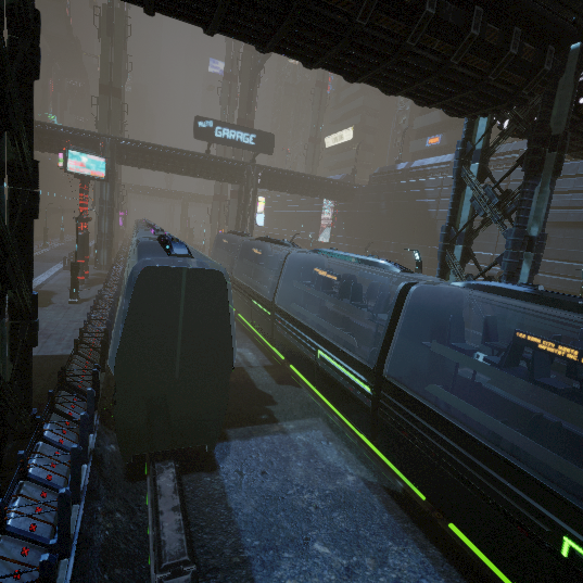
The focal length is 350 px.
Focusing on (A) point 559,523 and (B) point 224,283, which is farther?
(B) point 224,283

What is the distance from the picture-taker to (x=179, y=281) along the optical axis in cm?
809

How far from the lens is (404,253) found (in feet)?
111

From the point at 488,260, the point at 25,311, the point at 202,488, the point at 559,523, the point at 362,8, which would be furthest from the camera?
the point at 488,260

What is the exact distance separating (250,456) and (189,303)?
5488 millimetres

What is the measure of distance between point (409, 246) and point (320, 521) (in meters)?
28.4

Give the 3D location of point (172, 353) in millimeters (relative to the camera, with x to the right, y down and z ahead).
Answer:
(-2876, 1478, 8370)

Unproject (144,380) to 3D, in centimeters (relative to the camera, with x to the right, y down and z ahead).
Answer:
(-347, 210, 825)

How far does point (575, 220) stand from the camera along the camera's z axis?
20770 mm

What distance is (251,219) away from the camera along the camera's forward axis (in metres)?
37.5

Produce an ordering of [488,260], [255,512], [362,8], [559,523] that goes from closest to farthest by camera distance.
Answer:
1. [559,523]
2. [362,8]
3. [255,512]
4. [488,260]

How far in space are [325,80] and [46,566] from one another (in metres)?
67.1

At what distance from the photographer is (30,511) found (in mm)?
6012

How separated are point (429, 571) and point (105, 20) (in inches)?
2005

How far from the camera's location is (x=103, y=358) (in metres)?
12.4

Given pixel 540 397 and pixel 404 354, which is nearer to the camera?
pixel 540 397

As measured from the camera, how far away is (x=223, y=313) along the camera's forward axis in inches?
341

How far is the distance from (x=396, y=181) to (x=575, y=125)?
25.6m

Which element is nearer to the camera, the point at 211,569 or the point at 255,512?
the point at 211,569

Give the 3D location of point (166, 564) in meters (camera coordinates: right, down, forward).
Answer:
(-2.27, 4.94, 6.40)

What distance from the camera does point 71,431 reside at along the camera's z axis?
8.48m

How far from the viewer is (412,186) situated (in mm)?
33133

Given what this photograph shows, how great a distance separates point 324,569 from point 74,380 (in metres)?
8.46
